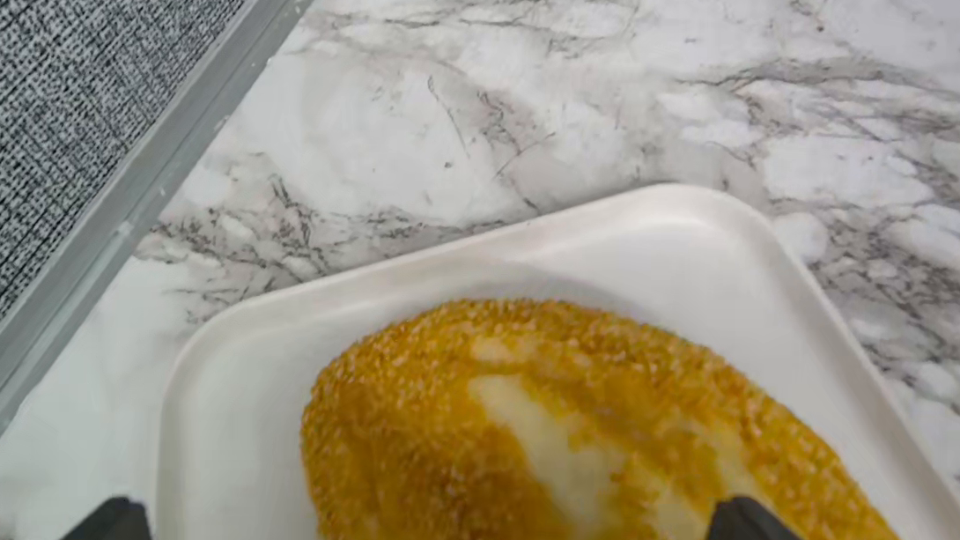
Q1. how far do I still have to push forward to be even with the bagel at 466,455
Give it in cm.
A1. 3.0

Q2. distance left right from fingers to the bagel at 466,455 in cm? Positive means right.
A2. 1.1

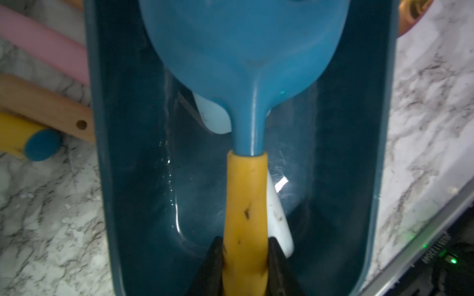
Q3. how far do I still have to push forward to be even with the blue-headed rake at 243,64
Give it in cm.
A3. 0.8

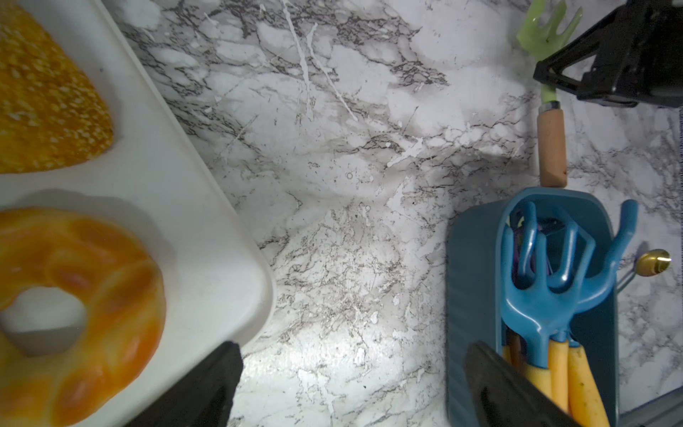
Q4. how far do I still have to push forward to be even with the storage box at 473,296
Give it in cm.
A4. 8.1

